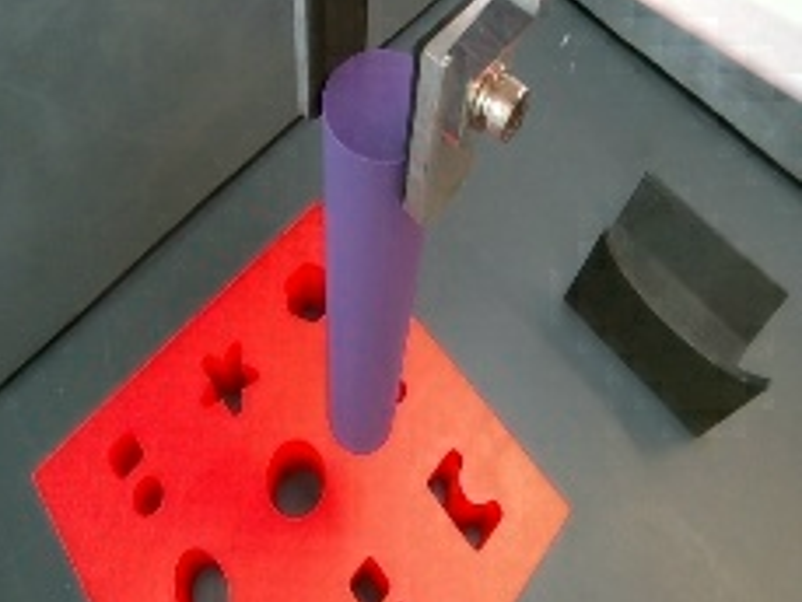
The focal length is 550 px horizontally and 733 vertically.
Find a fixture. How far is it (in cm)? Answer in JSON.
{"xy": [681, 292], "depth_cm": 44.0}
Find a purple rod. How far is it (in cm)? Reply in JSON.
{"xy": [372, 250], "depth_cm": 17.1}
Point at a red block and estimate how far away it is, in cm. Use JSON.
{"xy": [152, 442], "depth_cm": 33.4}
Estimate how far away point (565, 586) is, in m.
0.354
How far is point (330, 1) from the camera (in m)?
0.149
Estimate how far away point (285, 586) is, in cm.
30.4
